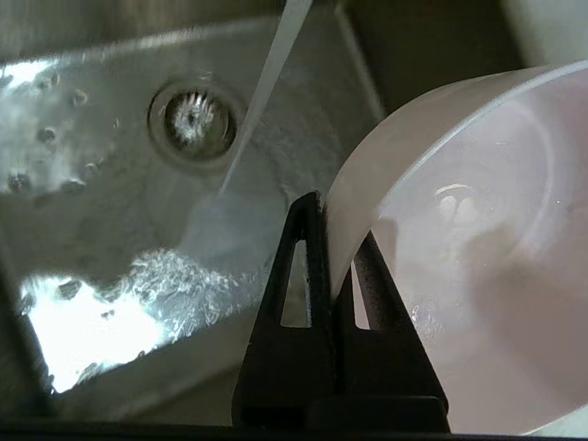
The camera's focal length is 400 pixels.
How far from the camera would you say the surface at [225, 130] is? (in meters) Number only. 0.475
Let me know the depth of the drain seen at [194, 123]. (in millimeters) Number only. 464
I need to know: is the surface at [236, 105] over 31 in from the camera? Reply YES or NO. NO
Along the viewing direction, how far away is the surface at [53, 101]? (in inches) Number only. 16.3
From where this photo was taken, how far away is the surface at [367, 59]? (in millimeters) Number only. 531
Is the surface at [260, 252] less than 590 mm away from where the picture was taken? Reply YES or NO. YES
